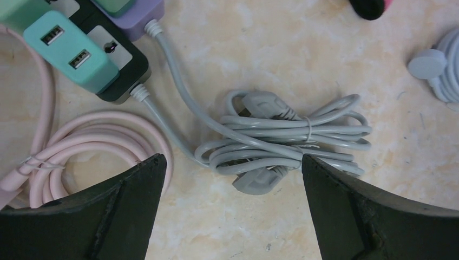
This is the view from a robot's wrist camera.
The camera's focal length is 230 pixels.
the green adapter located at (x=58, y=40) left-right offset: left: 99mm
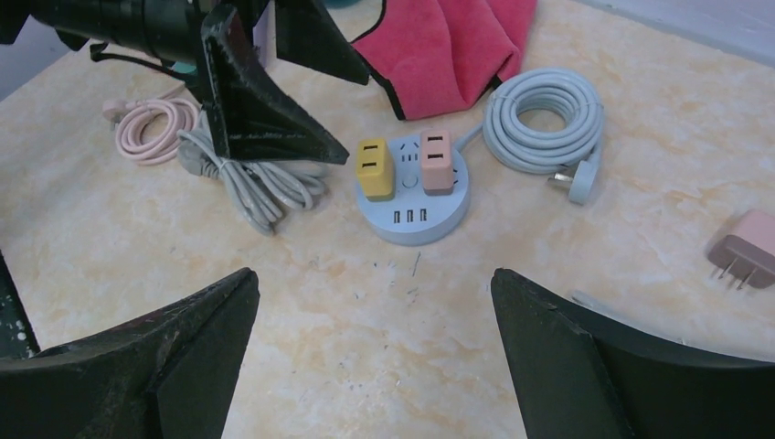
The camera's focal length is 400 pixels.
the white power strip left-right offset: right: 27mm
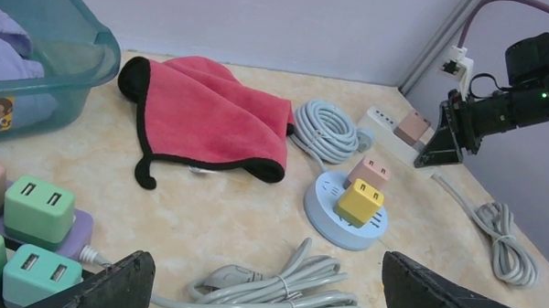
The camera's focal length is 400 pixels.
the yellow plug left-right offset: right: 106mm
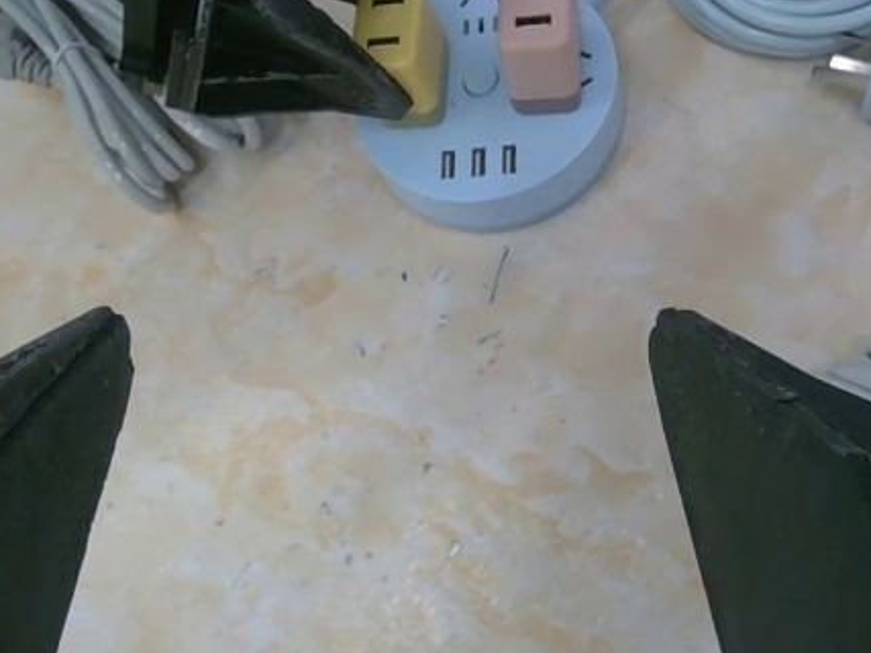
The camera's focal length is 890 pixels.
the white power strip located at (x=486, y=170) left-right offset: right: 30mm
